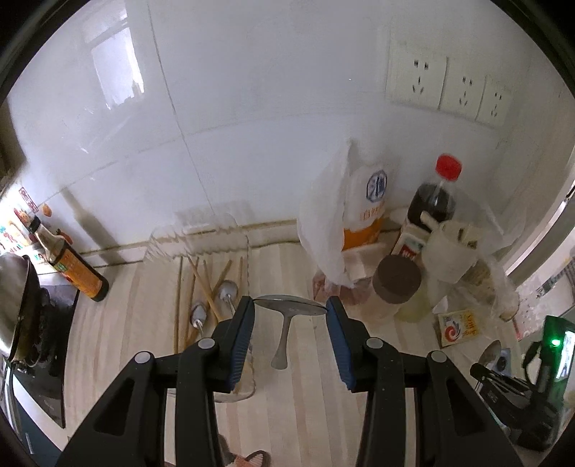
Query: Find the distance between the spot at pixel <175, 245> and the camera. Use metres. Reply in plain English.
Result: In this image, the depth of the spot at pixel <175, 245> is roughly 0.38 metres.
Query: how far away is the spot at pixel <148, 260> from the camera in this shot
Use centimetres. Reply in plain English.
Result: The depth of the spot at pixel <148, 260> is 40 centimetres.
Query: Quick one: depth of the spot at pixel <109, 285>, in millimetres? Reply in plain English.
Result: In camera coordinates, the spot at pixel <109, 285> has a depth of 368 millimetres.
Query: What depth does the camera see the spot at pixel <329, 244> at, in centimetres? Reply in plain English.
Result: The camera is separated from the spot at pixel <329, 244> by 27 centimetres.
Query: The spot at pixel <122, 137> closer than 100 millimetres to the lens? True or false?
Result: False
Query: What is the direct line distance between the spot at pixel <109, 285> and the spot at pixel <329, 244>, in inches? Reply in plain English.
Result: The spot at pixel <109, 285> and the spot at pixel <329, 244> are 19 inches apart.
